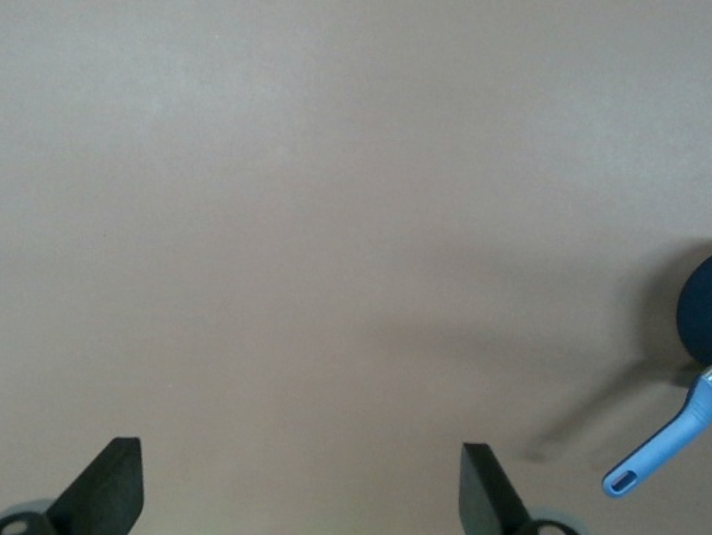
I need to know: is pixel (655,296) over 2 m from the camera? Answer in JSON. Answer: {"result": false}
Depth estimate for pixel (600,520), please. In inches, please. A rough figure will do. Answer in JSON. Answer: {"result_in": 27}
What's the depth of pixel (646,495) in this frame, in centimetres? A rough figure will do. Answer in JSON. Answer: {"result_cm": 69}
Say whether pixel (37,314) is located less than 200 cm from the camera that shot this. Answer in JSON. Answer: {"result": true}
